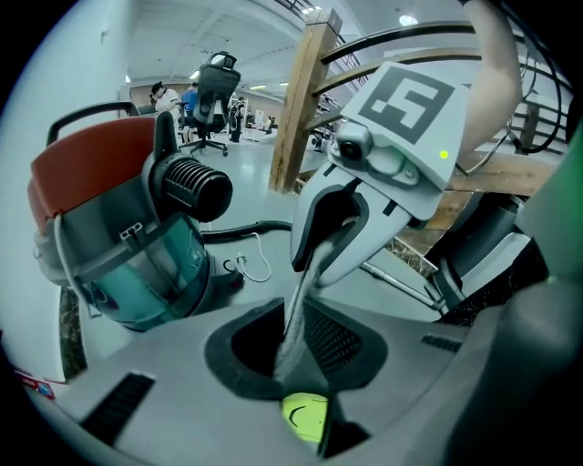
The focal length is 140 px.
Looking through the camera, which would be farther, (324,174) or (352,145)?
(324,174)

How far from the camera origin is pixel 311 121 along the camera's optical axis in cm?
66.9

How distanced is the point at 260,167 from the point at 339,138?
1495mm

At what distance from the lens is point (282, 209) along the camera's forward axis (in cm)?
82.0

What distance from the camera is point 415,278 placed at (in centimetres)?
59.9

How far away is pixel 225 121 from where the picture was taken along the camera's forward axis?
1.246 metres

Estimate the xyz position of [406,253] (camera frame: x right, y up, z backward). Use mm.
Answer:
(684, -132, -668)

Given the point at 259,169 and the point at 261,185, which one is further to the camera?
the point at 259,169

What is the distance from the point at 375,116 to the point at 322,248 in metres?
0.120

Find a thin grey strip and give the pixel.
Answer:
(296, 313)

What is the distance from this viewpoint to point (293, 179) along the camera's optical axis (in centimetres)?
96.6

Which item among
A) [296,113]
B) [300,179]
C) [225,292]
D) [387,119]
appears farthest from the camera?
[300,179]

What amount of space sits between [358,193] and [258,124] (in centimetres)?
583.6

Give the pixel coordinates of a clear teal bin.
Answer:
(157, 283)

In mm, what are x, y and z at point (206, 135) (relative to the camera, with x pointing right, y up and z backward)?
(-1041, 1188, -1334)

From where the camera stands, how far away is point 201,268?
280 mm

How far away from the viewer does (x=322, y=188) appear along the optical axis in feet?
0.424

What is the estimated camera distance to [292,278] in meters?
0.484

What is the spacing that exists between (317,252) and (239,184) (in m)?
0.997
